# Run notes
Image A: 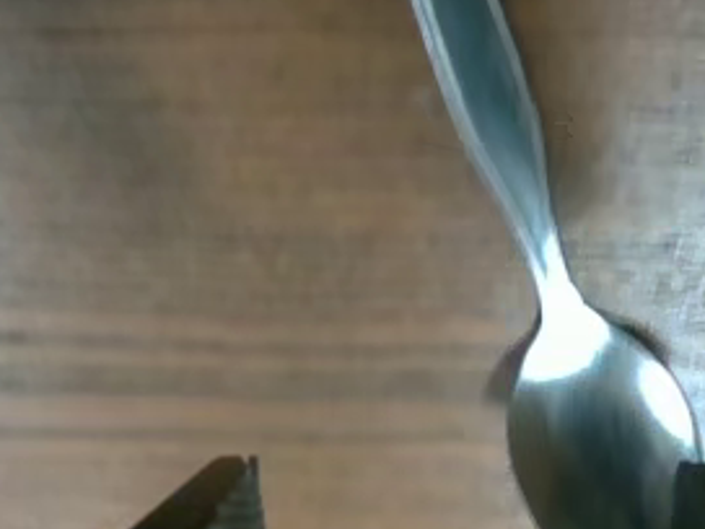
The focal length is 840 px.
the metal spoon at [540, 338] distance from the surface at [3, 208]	3.0 inches.
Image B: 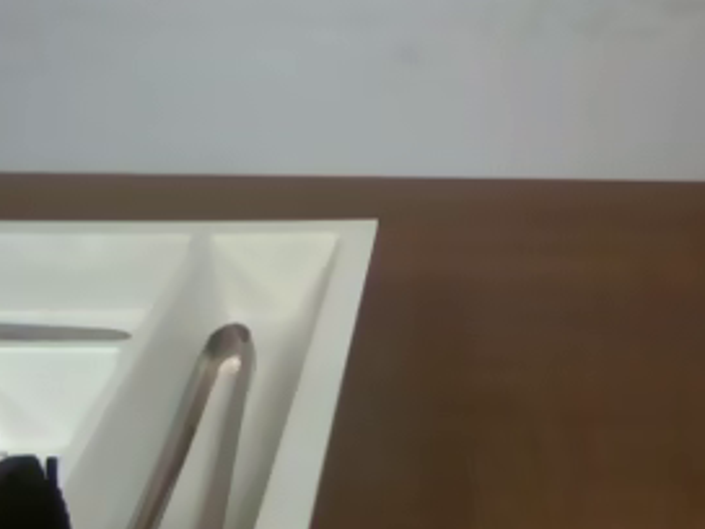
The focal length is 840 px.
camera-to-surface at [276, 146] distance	25.8 inches.
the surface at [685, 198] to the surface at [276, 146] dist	12.2 inches.
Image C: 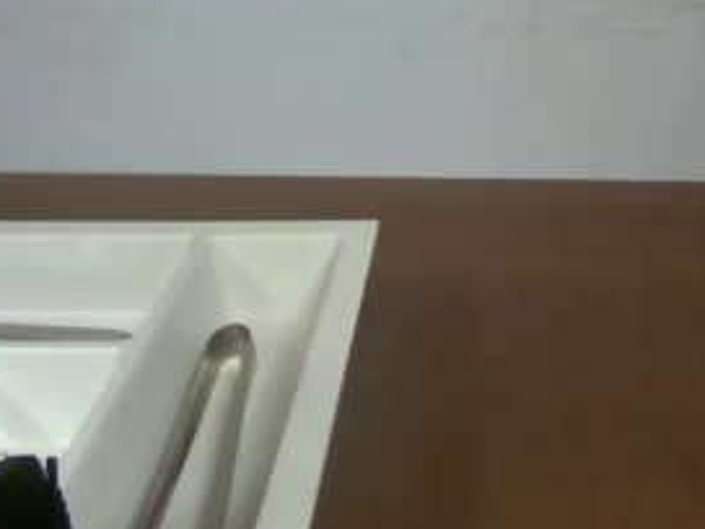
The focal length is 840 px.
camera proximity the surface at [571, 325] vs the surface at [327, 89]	The surface at [571, 325].
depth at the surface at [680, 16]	21.5 inches.
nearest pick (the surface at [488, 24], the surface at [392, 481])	The surface at [392, 481].
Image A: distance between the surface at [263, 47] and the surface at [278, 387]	2.2 inches.
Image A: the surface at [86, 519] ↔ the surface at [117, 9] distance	3.8 inches.
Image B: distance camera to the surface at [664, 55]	22.1 inches.
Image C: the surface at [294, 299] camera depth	18.4 inches.
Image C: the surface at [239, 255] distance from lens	18.4 inches.
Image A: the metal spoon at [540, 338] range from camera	4.8 inches.
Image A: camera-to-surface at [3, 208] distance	4.8 inches.
